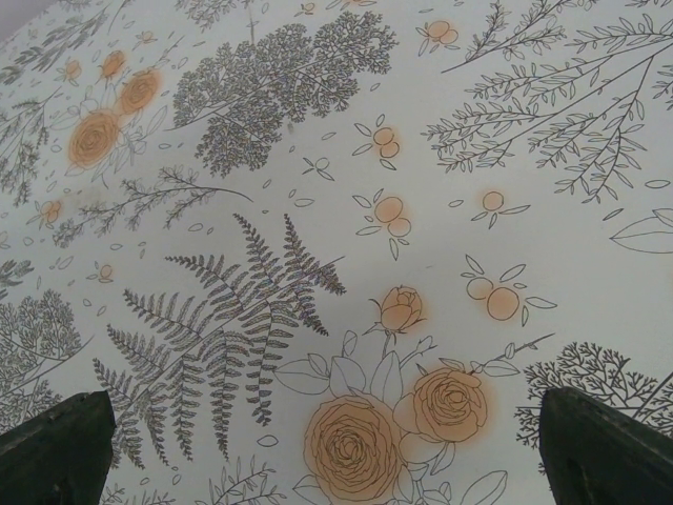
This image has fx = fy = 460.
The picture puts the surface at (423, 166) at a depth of 20.2 centimeters.
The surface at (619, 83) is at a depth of 18.7 centimeters.
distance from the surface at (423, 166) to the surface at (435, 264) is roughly 4.5 centimeters
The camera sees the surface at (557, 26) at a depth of 20.3 centimeters.
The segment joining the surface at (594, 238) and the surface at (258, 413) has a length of 15.0 centimeters.
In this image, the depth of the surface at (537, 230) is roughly 17.9 centimeters.
